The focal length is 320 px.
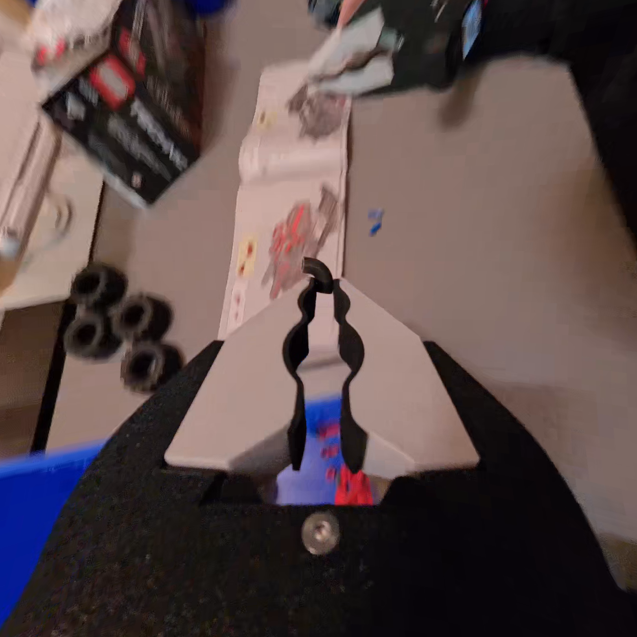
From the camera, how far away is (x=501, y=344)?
0.268m

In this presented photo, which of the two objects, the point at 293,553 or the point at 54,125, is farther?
the point at 54,125

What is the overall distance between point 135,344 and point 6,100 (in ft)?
0.895

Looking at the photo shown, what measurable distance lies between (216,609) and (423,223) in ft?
1.076

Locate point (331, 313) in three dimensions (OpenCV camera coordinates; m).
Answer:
(0.013, -0.005, 0.309)

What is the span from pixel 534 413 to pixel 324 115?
383mm

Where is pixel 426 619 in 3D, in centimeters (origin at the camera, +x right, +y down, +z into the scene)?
(1.4, 4.0, 4.2)

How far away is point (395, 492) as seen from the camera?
59 mm

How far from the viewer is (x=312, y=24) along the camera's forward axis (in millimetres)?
441

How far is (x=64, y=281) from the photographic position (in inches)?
15.91

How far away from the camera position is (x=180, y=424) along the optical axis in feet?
0.237

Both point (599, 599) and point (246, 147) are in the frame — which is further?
point (246, 147)

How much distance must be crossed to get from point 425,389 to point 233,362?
0.171ft

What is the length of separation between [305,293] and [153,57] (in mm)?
397

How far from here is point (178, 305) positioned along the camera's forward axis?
359 mm

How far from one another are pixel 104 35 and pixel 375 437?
0.417 meters

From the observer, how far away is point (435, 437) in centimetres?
6.9

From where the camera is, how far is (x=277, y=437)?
69mm

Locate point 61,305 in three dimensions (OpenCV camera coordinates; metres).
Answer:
(-0.320, -0.017, 0.400)

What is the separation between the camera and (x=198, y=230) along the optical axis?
15.06 inches

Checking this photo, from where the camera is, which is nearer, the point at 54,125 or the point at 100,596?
the point at 100,596
